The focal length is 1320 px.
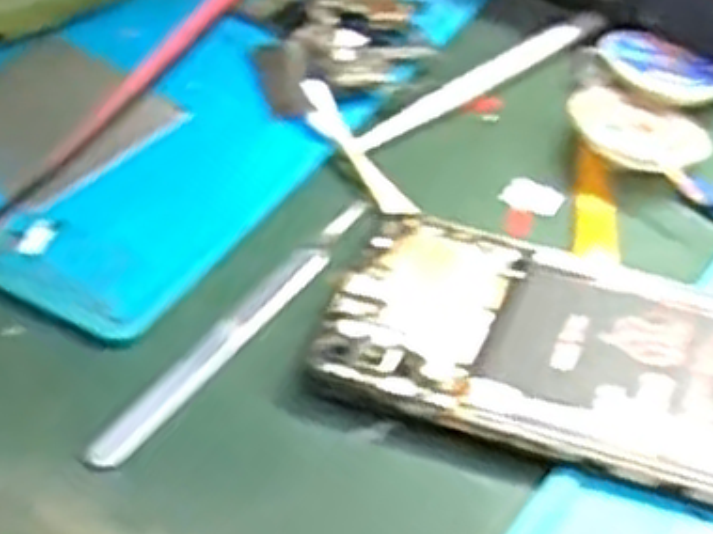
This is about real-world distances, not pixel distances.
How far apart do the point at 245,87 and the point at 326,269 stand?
0.092 meters

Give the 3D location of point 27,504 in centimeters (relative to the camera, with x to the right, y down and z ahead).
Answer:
(-8.3, 6.0, 33.6)

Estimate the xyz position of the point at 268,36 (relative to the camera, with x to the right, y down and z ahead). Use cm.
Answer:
(-3.0, -8.0, 47.4)

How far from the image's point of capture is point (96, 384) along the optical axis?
14.42 inches

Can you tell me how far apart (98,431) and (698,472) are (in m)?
0.159

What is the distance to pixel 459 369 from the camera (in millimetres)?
356

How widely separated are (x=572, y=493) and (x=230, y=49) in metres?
0.215

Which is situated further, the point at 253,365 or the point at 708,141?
the point at 708,141

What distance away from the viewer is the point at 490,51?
1.539ft

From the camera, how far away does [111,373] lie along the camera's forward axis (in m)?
0.370

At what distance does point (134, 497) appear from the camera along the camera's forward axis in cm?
33.9

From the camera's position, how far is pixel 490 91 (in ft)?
1.493

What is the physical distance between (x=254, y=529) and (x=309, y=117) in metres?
0.157

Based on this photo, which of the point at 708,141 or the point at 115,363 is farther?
the point at 708,141

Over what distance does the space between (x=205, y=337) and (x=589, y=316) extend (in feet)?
0.357

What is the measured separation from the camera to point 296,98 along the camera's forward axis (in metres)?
0.442

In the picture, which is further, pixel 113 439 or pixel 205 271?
pixel 205 271

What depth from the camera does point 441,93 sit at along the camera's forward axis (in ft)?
1.478

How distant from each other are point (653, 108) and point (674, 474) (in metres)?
0.154

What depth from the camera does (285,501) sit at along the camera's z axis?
337mm

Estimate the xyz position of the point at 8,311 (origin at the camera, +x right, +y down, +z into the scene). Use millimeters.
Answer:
(-100, 13, 389)
